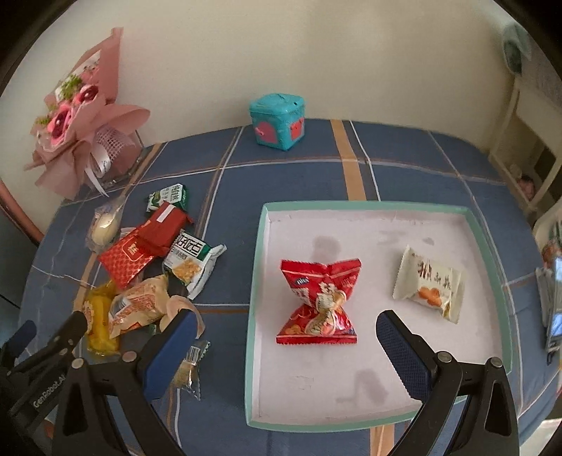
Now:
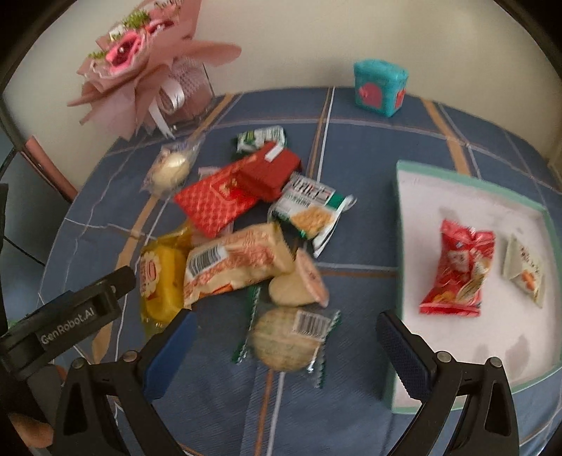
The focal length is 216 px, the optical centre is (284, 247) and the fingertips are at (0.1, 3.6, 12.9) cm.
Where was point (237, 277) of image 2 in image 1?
[141, 318]
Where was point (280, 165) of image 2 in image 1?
[167, 226]
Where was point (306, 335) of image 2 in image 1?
[184, 360]
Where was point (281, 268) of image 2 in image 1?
[160, 311]
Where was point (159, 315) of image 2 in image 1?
[97, 346]
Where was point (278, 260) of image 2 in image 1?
[157, 305]
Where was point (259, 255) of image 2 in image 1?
[146, 302]
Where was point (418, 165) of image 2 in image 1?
[288, 203]
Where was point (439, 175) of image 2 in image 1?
[314, 206]
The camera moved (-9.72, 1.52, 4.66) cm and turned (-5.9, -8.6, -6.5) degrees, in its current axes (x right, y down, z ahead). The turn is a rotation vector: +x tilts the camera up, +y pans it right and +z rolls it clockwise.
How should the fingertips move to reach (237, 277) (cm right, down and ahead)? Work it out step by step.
In image 1: (141, 318)
Lens distortion: too large to triangulate
Depth ≈ 17.5 cm
Right of the camera = (x − centre x) × depth ÷ focal length = (237 − 284) × 17.5 ÷ 216 = -3.8 cm
Down from the camera = (y − centre y) × depth ÷ focal length = (277 − 247) × 17.5 ÷ 216 = 2.4 cm
From the fingertips = (right, down, depth) − fingertips = (-3.8, 2.4, 17.5) − (0.1, 3.6, 12.9) = (-3.9, -1.2, 4.6) cm
Between the fingers? no
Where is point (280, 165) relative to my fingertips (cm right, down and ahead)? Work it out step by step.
In image 1: (167, 226)
Lens distortion: too large to triangulate
Depth ≈ 20.5 cm
Right of the camera ≈ -0.4 cm
Down from the camera ≈ -8.2 cm
From the fingertips = (right, down, depth) − fingertips = (-0.4, -8.2, 20.5) − (0.1, 3.6, 12.9) = (-0.5, -11.8, 7.6) cm
Between the fingers? no
